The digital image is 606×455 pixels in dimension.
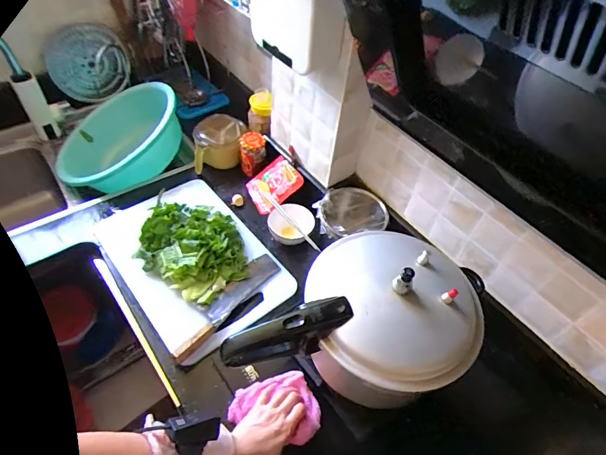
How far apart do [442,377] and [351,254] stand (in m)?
0.21

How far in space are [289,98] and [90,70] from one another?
2.079 ft

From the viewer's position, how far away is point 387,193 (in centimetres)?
94.1

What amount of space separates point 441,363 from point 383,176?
1.648 ft

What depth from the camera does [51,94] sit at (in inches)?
43.96

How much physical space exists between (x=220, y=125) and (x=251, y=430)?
2.549 feet

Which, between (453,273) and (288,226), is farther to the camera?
(288,226)

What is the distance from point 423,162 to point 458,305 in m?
0.35

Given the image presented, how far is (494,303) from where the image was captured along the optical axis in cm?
73.9

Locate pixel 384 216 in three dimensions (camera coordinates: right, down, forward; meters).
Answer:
(0.186, -0.026, 0.908)

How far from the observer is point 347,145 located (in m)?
0.90

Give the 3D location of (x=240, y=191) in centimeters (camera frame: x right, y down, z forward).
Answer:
(-16.5, -9.4, 105.1)

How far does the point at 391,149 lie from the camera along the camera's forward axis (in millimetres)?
867

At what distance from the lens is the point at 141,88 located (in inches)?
43.84

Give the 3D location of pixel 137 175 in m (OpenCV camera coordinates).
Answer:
(-0.442, -0.139, 1.056)

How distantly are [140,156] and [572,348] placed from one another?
40.11 inches

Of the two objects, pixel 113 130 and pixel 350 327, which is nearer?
pixel 350 327

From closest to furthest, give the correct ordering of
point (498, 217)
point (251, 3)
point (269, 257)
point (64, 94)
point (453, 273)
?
1. point (453, 273)
2. point (498, 217)
3. point (251, 3)
4. point (269, 257)
5. point (64, 94)

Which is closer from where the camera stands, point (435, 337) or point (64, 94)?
point (435, 337)

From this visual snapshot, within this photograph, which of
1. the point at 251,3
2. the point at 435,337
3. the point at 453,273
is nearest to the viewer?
the point at 435,337

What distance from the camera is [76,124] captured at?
1.14m

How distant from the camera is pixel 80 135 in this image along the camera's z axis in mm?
1162

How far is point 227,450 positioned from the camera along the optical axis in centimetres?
55.3
